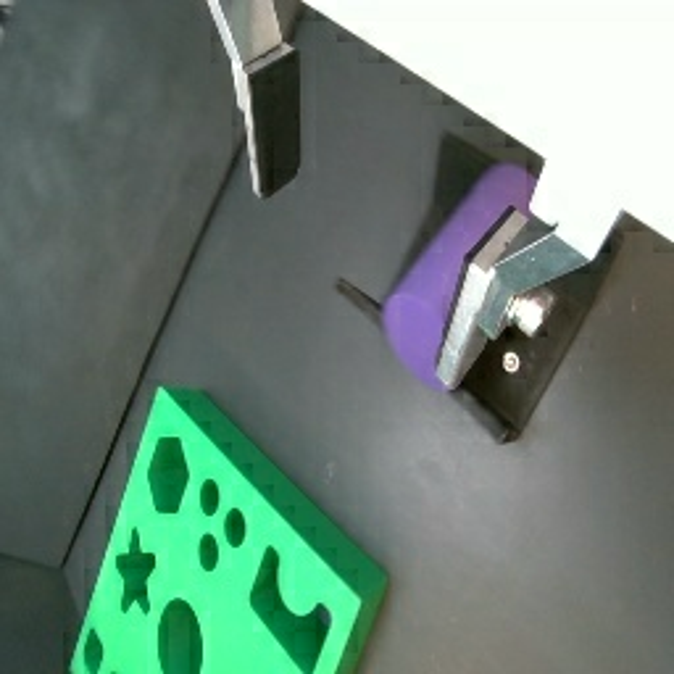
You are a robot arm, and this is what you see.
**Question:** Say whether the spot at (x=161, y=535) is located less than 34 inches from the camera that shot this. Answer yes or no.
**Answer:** Yes.

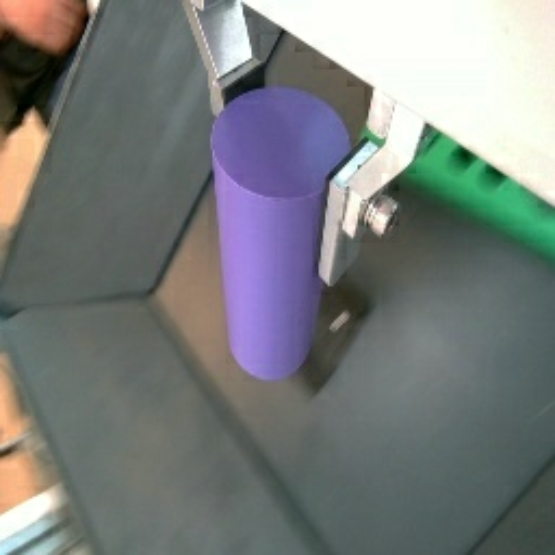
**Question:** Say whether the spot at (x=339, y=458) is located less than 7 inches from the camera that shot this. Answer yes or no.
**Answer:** No.

